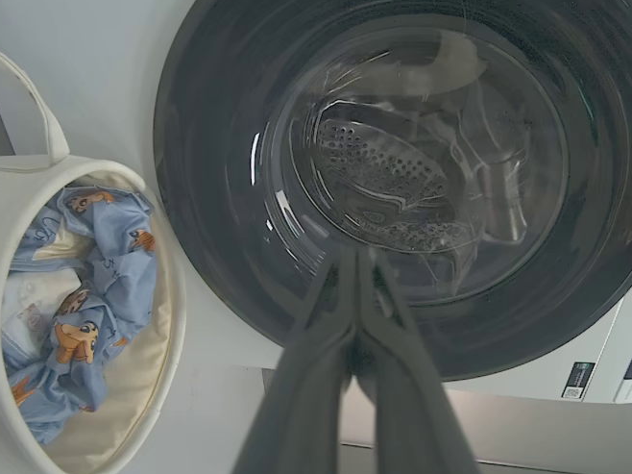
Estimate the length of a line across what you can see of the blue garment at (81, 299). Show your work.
Actual size ≈ 21.1 cm
Endpoints: (73, 414), (89, 185)
Apparent size = √((89 - 73)² + (414 - 185)²) = 230 px
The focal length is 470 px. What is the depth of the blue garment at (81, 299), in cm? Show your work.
Distance from the camera = focal length × actual size / apparent size = 470 × 21.1 / 230 = 43.1 cm
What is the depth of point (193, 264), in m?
0.518
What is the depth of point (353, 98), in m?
0.474
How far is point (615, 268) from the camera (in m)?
0.469
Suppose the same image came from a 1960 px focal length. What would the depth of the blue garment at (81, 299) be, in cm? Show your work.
Distance from the camera = focal length × actual size / apparent size = 1960 × 21.1 / 230 = 179.8 cm
